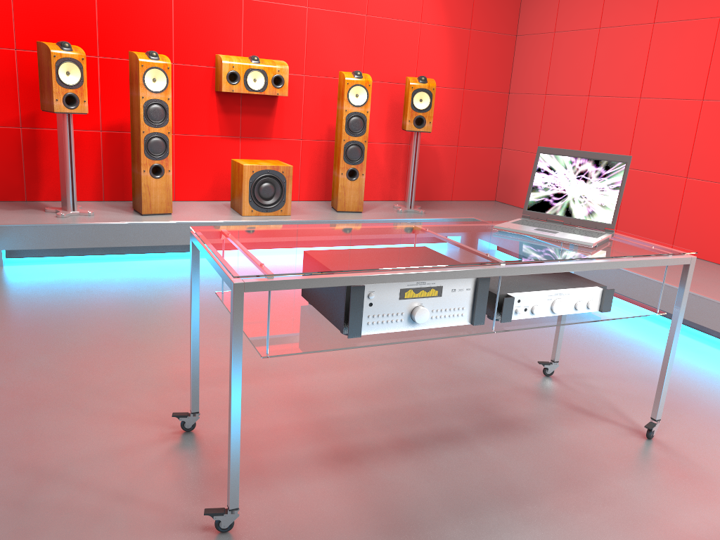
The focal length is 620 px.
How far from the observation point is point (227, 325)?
3019mm

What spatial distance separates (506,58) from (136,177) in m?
3.43

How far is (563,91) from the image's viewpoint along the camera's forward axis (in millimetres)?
5124

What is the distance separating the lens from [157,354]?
2.64 meters

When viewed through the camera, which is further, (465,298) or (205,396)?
(205,396)

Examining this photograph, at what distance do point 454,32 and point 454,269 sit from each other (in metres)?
4.24

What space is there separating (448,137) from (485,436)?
388 centimetres

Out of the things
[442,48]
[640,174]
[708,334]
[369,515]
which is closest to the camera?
[369,515]

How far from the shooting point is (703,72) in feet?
13.1

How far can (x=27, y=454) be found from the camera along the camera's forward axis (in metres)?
1.87

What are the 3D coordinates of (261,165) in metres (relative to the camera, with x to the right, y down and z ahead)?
(-0.68, -0.73, 4.34)

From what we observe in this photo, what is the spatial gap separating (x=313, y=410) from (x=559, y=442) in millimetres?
868

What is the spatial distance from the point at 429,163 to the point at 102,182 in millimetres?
2739

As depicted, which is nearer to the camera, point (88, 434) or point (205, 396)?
point (88, 434)

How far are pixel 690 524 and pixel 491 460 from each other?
0.58 metres

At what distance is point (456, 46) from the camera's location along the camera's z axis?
540 cm

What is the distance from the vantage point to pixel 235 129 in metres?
4.80

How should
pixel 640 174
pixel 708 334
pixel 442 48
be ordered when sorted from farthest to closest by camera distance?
1. pixel 442 48
2. pixel 640 174
3. pixel 708 334

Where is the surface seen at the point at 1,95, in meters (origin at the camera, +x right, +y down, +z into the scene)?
(-2.36, -1.15, 4.11)

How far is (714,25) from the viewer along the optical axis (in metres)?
3.92

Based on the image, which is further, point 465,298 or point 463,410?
point 463,410

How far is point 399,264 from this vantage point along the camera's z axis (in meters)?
1.62

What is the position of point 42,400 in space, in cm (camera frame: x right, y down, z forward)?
(-112, 46, 219)
